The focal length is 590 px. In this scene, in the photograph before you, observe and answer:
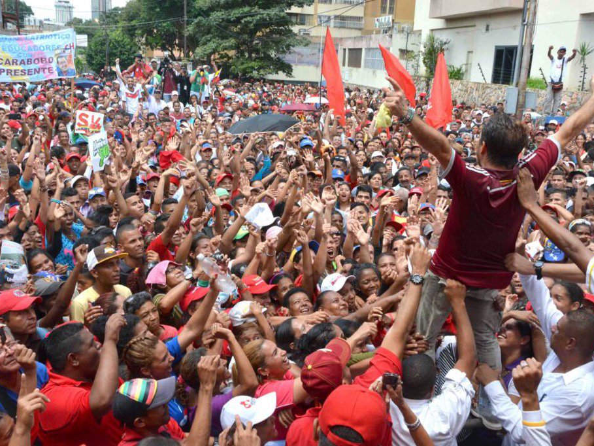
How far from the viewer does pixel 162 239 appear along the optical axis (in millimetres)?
5728

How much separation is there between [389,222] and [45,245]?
11.8ft

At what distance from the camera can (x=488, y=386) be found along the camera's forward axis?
3.00 m

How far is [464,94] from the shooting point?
84.8ft

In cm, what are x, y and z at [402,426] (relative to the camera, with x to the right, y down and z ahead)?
(48, 92, 264)

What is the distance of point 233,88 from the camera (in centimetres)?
3101

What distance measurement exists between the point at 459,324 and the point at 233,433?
3.90ft

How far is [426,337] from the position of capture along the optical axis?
10.5ft

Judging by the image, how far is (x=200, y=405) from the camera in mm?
2878

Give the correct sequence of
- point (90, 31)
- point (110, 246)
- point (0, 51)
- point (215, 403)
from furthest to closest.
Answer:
point (90, 31)
point (0, 51)
point (110, 246)
point (215, 403)

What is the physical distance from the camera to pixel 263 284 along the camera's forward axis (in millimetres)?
4839

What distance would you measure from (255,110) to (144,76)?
13.3ft

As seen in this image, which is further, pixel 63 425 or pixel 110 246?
pixel 110 246

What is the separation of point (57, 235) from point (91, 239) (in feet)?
3.44

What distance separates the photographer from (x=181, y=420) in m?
3.58

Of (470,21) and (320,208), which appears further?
(470,21)

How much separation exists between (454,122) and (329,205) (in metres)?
10.9

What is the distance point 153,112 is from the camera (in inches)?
657

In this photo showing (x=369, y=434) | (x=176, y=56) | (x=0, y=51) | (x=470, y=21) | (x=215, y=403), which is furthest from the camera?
(x=176, y=56)

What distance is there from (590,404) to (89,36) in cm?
6980

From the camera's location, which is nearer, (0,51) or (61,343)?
(61,343)

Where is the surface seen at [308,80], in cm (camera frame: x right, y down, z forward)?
(107, -1288, 5286)

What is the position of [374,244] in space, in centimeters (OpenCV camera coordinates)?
(85, 24, 641)
